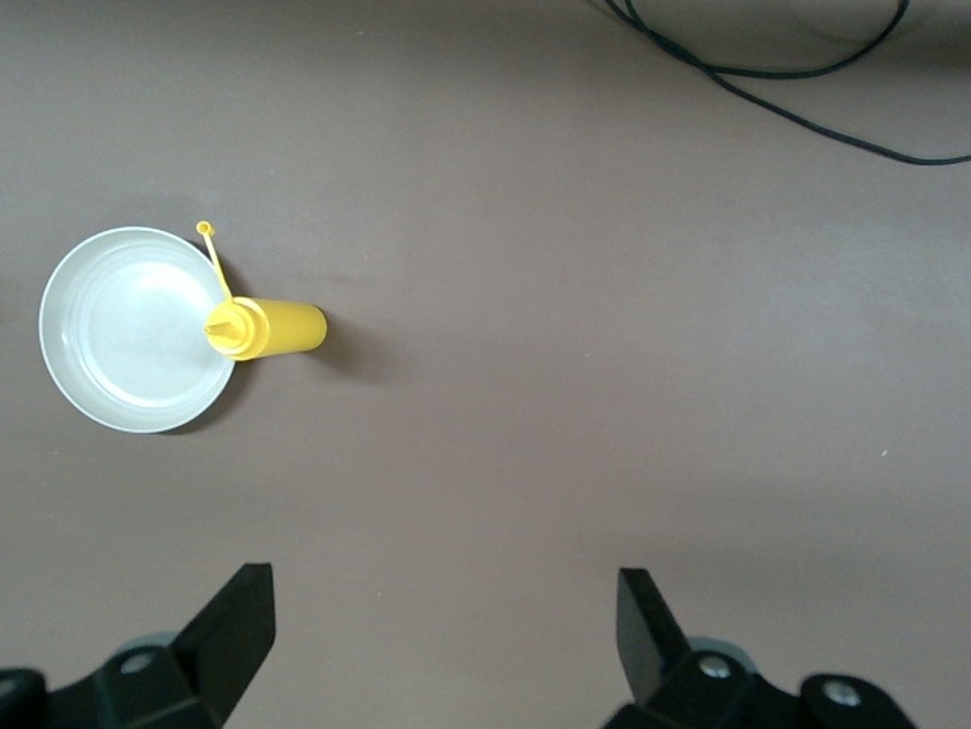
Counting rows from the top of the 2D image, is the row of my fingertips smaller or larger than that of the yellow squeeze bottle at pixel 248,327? larger
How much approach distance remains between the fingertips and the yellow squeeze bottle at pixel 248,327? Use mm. 274
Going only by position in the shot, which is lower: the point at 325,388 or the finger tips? the finger tips
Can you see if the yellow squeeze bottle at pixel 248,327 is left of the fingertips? yes
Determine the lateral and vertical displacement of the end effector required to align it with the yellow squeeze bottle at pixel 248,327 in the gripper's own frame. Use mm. left 163 / up 58
